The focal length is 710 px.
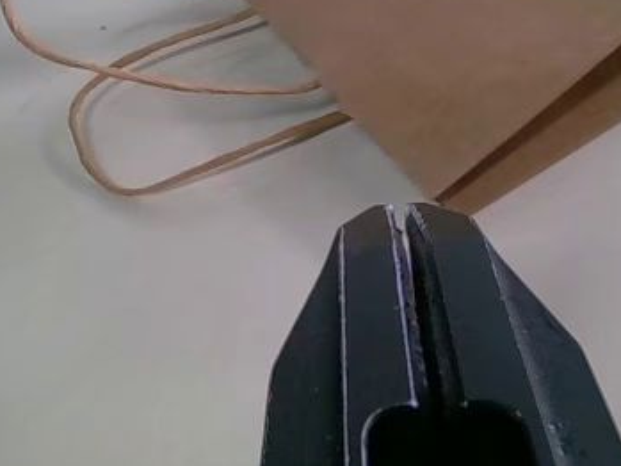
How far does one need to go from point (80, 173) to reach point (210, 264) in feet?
0.228

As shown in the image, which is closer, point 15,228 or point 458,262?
point 458,262

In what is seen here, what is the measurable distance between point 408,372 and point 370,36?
0.650 feet

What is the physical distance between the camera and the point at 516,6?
222mm

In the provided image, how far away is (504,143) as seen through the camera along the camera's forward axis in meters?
0.224

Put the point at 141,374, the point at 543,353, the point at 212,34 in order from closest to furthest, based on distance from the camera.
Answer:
the point at 543,353 → the point at 141,374 → the point at 212,34

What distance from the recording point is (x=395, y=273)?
0.249ft

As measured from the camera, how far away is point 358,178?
22.9 cm

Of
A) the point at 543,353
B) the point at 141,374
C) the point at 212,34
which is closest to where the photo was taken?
the point at 543,353

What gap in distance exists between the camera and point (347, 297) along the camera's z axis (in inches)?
2.90

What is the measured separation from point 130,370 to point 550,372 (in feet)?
0.524

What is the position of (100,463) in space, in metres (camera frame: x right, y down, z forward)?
(-0.055, 0.060, 0.191)

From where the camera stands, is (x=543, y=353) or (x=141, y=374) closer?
(x=543, y=353)

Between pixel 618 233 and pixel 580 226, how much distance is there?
11 millimetres

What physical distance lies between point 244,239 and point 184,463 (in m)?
0.069

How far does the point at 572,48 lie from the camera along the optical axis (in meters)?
0.209

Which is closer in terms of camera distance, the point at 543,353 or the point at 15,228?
the point at 543,353

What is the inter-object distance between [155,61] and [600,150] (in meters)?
0.177

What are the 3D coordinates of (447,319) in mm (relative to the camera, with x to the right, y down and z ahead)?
(13, 8, 69)

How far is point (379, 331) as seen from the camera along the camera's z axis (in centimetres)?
6.9

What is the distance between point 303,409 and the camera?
0.065 meters

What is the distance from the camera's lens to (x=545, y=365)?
0.217 feet

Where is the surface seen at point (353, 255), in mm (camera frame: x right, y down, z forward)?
(5, 2, 80)
